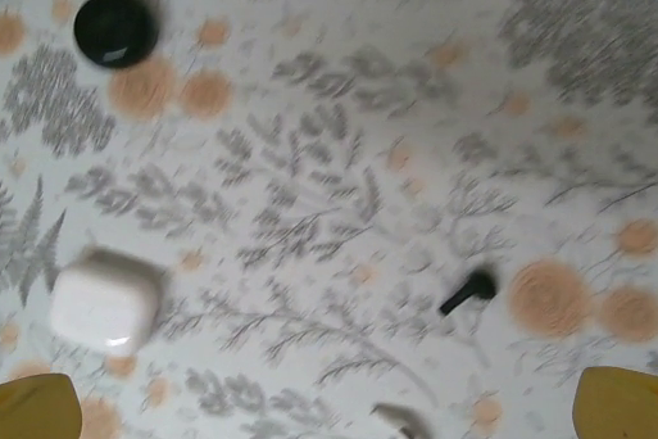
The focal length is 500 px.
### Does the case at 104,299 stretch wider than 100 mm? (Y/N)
N

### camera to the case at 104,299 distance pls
27.7 cm

